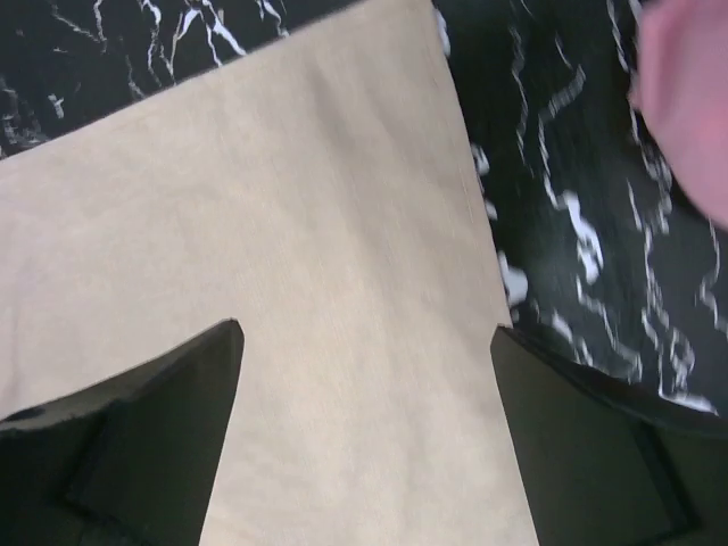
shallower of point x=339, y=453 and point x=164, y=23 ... point x=164, y=23
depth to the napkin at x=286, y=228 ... 294 mm
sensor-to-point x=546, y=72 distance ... 241 mm
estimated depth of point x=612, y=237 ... 257 mm
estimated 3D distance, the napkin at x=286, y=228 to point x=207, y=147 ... 73 mm
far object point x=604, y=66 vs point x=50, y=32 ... point x=50, y=32
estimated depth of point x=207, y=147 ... 290 mm
